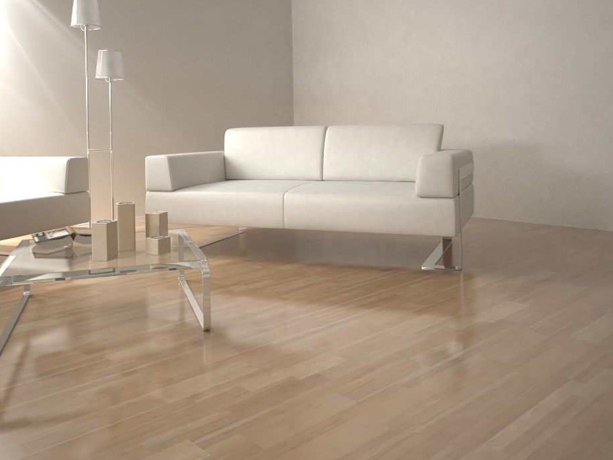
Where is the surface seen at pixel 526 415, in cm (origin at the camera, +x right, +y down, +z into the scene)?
(53, 44, 151)

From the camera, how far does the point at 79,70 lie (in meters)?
4.46

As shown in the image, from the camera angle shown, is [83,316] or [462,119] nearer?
[83,316]

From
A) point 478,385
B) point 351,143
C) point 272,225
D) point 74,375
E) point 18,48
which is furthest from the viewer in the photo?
point 18,48

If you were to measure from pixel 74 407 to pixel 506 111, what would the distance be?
3730mm

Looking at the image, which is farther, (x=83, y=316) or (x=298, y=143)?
(x=298, y=143)

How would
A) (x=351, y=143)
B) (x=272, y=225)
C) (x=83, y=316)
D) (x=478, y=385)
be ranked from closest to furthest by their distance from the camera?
1. (x=478, y=385)
2. (x=83, y=316)
3. (x=272, y=225)
4. (x=351, y=143)

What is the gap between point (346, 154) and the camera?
357 centimetres

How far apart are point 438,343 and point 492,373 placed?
10.1 inches

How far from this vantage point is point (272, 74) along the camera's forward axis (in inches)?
229

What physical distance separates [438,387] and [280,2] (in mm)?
4980

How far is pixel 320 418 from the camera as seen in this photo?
151 cm

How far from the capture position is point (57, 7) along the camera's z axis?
4.27 m

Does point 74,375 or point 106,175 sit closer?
point 74,375

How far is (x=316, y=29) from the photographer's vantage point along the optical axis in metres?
5.66

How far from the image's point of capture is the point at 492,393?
163 cm

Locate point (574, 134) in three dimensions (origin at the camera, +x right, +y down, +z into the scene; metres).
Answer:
(1.87, -0.66, 4.03)

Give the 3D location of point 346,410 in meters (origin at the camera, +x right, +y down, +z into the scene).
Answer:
(0.10, 0.44, 1.55)

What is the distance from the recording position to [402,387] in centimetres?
168

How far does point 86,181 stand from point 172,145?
1.73m

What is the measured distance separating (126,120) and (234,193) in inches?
81.2

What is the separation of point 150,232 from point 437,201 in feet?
4.38

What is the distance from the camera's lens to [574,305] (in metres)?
2.37
